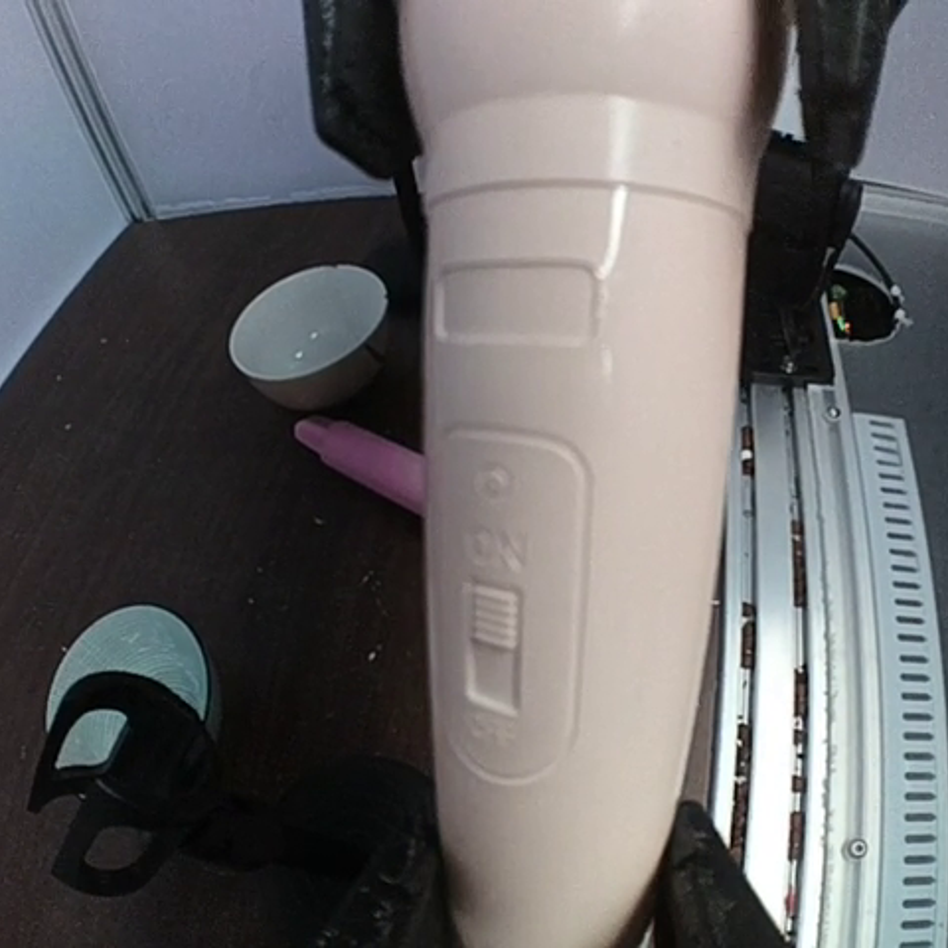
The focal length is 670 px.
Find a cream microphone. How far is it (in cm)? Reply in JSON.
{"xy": [585, 494], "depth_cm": 5.8}
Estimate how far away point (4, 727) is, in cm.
33.0
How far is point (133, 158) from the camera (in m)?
0.666
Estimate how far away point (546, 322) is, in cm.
5.5
